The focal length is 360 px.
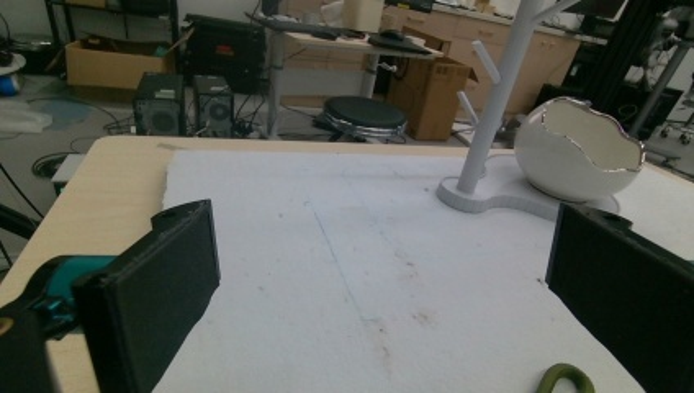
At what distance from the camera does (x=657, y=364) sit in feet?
0.22

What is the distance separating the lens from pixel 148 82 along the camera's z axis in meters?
1.50

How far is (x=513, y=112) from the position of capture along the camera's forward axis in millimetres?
3112

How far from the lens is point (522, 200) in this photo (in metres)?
0.41

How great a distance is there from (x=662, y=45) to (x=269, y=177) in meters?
3.30

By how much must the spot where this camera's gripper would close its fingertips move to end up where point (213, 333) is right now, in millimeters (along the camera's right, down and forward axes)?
(-87, 72, 93)

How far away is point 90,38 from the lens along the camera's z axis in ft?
7.46

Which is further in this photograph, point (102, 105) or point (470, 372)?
point (102, 105)

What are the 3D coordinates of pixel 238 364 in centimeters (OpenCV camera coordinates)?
(-5.9, 9.2, 19.3)

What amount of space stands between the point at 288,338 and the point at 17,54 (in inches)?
120.93

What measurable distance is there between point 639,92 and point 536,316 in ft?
11.43

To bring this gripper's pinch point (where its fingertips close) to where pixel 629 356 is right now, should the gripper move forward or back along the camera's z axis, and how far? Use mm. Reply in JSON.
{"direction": "back", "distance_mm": 42}

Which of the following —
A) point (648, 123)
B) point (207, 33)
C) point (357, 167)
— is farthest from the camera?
point (648, 123)

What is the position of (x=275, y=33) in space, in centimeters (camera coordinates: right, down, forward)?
(-31.2, -71.1, 154.7)

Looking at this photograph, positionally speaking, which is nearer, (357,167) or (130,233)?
(130,233)

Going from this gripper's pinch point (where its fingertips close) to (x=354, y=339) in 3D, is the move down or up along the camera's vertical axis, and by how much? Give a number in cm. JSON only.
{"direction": "down", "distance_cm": 8.1}

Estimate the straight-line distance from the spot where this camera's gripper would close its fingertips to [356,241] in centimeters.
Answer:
19.4

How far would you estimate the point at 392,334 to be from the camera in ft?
0.75

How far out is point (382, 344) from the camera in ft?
0.72

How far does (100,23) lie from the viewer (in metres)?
2.40

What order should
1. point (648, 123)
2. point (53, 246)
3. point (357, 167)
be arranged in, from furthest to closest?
point (648, 123)
point (357, 167)
point (53, 246)

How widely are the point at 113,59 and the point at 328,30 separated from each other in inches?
57.32

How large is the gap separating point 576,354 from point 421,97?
2.31m

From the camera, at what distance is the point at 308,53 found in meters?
2.26

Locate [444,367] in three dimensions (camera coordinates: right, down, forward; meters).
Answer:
(0.059, 0.103, 0.213)

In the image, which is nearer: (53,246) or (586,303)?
(586,303)

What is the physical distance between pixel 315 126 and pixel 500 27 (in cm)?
175.6
